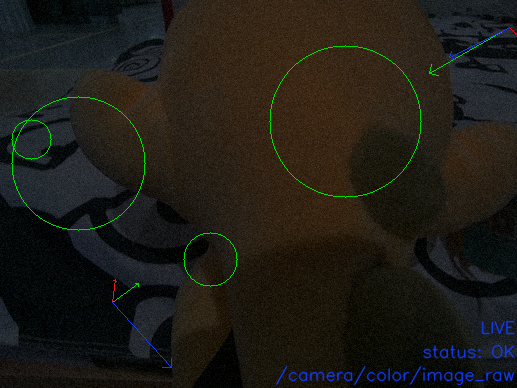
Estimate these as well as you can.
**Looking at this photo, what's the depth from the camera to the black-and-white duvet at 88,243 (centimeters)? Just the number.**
18.1

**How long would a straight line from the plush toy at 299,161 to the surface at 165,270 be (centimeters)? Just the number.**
12.9

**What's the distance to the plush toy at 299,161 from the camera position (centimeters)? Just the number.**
6.7

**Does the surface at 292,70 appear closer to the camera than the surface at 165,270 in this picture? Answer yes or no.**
Yes.

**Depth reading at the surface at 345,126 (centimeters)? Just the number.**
7.1

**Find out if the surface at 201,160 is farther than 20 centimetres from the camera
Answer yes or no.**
No.

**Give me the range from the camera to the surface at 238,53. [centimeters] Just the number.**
8.3

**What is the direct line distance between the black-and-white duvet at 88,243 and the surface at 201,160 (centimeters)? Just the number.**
12.9

